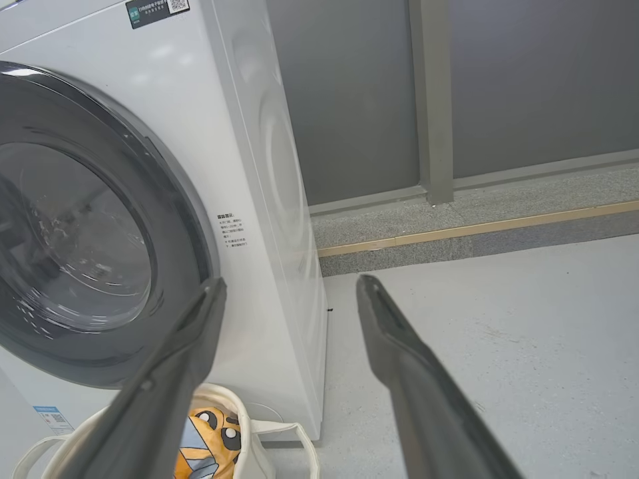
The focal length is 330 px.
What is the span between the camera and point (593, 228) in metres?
1.175

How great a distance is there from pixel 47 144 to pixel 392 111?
1.304 metres

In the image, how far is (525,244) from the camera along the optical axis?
1203 millimetres

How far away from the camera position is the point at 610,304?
0.898 meters

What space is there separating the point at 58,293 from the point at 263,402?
1.425ft

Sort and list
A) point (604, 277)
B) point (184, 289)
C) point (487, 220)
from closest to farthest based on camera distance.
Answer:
point (184, 289), point (604, 277), point (487, 220)

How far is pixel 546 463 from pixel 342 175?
1248 mm

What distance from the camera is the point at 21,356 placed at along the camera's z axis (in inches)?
20.88

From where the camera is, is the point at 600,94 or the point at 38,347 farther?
the point at 600,94

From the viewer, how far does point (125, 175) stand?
15.82 inches

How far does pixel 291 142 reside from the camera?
2.636 feet

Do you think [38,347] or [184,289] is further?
[38,347]

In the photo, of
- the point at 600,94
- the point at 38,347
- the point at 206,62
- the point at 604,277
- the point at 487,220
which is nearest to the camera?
the point at 206,62

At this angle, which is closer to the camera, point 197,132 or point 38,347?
point 197,132

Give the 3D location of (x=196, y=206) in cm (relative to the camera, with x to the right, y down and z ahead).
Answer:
(-16.0, -4.3, 41.4)

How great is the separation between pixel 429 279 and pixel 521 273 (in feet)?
0.927

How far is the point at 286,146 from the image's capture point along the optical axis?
2.375 feet

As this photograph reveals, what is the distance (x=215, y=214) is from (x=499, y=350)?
30.18 inches

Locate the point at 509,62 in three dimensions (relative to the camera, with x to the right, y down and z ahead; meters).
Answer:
(0.745, -0.696, 1.380)

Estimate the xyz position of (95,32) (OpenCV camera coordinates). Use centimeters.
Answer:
(-25.4, -23.6, 36.0)

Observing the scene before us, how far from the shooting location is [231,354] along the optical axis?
0.539m

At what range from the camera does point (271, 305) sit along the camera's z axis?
1.628 ft

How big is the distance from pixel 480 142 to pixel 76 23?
1.508 m
